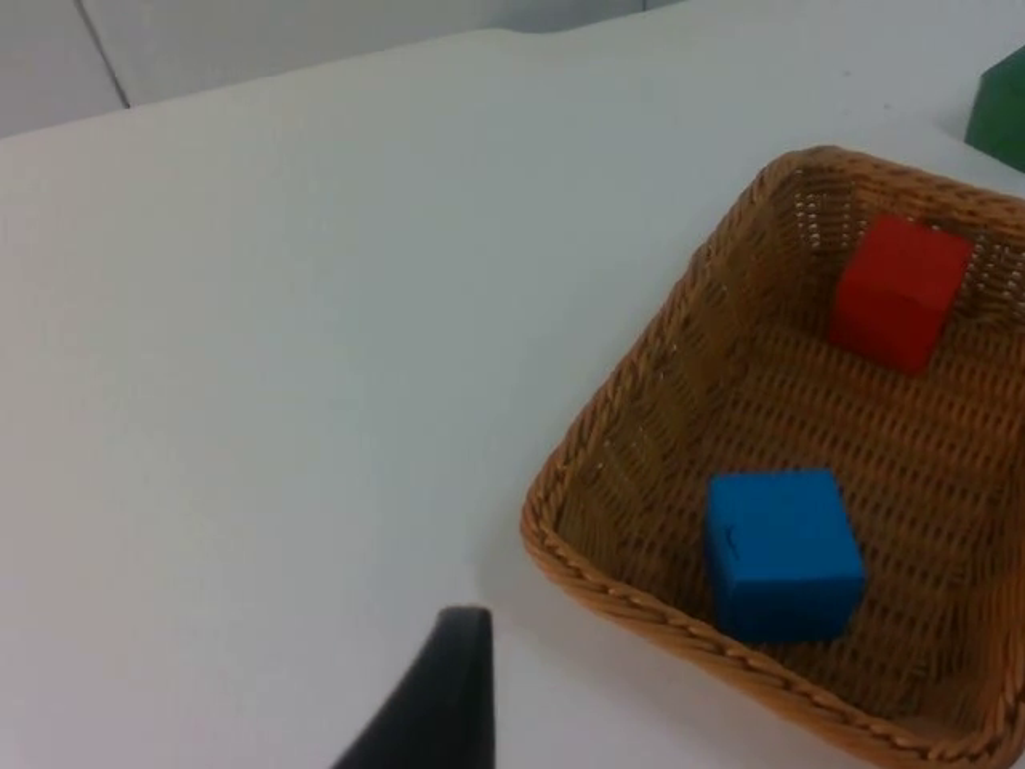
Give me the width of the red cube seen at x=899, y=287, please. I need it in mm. 49 mm
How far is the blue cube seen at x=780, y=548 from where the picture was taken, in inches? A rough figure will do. 15 in
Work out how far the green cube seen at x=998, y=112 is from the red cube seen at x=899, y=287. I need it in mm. 209 mm
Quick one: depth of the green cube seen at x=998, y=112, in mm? 591 mm
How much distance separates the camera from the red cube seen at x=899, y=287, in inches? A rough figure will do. 18 in
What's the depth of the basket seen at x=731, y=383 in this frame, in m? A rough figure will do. 0.50 m
